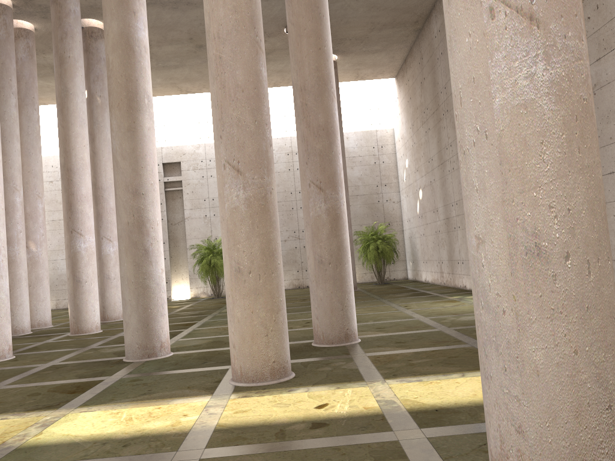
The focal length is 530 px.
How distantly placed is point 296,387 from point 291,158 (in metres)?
23.1

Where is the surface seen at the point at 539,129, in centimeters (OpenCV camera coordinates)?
(127, -55, 292)

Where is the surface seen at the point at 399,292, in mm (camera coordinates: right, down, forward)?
(3504, 2355, 20379)

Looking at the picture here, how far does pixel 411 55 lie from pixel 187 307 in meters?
14.7

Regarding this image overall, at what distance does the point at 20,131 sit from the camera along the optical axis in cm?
1804

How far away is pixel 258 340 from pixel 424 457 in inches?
127

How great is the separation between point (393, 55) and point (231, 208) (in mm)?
19699

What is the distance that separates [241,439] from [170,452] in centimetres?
61

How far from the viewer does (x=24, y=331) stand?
16.2m

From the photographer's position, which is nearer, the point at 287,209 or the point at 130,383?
the point at 130,383

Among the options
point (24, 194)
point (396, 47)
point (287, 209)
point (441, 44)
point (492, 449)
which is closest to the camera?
point (492, 449)

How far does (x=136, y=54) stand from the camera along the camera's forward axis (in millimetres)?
9816

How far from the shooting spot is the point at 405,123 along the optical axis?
2616 centimetres

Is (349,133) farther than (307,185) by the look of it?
Yes

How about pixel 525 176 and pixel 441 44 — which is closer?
pixel 525 176

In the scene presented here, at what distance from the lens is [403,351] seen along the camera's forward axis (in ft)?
27.0

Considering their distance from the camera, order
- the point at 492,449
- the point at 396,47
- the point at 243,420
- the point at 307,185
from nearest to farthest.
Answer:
the point at 492,449, the point at 243,420, the point at 307,185, the point at 396,47

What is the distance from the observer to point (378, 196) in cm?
2878

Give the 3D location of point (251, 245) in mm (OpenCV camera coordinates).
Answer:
(-717, 190, 6874)

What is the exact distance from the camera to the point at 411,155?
25446 millimetres

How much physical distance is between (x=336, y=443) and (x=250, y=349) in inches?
102

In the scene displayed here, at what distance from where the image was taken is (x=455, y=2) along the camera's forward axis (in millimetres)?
3225

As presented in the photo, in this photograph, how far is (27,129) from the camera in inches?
712
